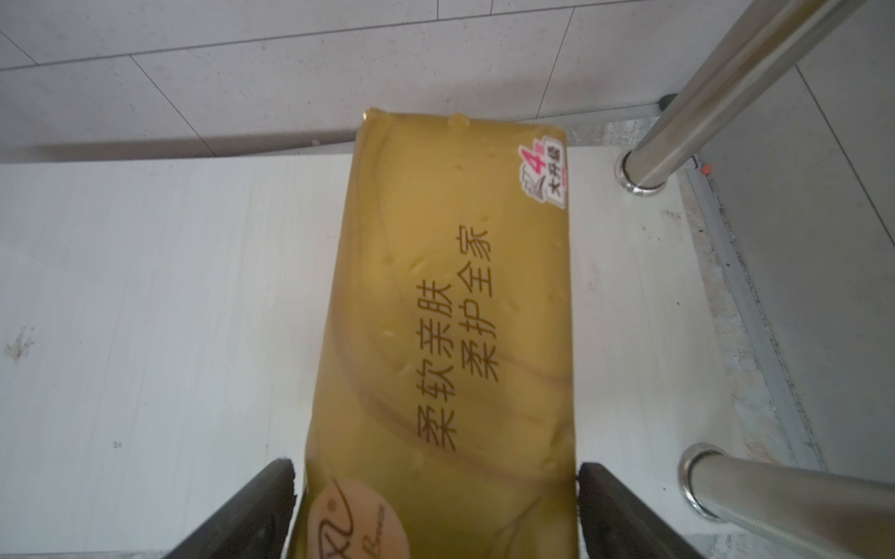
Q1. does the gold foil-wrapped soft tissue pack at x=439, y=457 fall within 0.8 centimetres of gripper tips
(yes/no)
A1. No

